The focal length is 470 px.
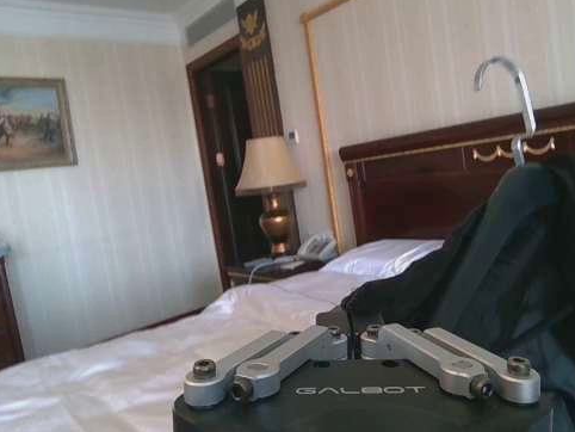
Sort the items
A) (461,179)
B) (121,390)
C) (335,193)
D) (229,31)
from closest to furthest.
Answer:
(121,390)
(461,179)
(335,193)
(229,31)

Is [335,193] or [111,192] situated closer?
[335,193]

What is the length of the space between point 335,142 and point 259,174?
19.18 inches

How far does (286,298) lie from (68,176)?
246.6 cm

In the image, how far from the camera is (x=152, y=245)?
12.574 feet

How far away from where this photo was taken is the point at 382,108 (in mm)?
2422

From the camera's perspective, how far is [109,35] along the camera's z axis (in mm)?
3663

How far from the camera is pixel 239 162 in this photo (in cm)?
406.7

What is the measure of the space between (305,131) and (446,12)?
3.759ft

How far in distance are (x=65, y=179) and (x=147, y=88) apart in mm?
967

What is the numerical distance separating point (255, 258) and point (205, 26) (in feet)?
6.344

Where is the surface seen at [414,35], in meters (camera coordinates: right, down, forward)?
(0.609, -0.866, 2.197)

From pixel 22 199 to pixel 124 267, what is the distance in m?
0.848

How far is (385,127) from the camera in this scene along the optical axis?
242.9 cm

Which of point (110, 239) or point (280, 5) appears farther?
point (110, 239)

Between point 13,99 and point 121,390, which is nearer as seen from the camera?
point 121,390

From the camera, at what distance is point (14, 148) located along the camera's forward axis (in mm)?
3267

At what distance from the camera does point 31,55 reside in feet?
10.978

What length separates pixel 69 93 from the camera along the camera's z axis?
11.451ft

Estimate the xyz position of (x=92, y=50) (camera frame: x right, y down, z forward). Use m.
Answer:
(-1.450, -1.235, 3.585)

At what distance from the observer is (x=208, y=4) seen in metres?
3.541

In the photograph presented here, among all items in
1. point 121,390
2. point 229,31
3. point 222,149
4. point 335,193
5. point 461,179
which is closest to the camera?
point 121,390

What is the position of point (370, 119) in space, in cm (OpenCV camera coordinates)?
(45.0, -51.8, 250.3)
